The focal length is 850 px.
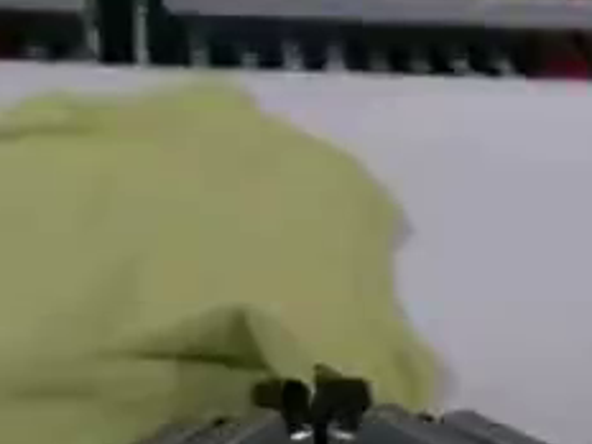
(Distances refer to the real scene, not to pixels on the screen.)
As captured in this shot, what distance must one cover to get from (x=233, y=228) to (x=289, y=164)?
8.9 centimetres

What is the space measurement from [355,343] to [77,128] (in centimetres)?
30.0

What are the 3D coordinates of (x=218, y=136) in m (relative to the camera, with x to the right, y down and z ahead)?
(-0.056, -0.061, 0.604)

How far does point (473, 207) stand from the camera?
545mm

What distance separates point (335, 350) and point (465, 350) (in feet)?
0.22

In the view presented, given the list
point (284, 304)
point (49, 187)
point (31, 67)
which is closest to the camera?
point (284, 304)

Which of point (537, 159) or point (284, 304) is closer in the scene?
point (284, 304)

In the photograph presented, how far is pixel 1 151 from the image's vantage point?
564mm

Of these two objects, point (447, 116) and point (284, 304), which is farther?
point (447, 116)

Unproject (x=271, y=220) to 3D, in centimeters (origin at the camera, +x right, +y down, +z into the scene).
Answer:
(-1.5, -0.1, 50.5)

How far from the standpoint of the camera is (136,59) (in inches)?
44.59

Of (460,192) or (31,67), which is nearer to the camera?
(460,192)

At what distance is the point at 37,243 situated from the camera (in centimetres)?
46.9

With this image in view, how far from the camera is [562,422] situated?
0.38 m

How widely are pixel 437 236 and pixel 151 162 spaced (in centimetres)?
19.6

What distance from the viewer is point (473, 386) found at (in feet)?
1.29

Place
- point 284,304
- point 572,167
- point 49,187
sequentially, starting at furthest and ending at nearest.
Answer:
point 572,167, point 49,187, point 284,304

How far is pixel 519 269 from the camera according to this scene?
0.48 metres

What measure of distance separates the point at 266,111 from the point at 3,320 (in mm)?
302

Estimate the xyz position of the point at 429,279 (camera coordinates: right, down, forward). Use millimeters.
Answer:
(74, 32, 469)

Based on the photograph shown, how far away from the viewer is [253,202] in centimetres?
52.4

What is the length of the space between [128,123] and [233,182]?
0.11 meters

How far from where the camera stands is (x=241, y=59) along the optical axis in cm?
136.0
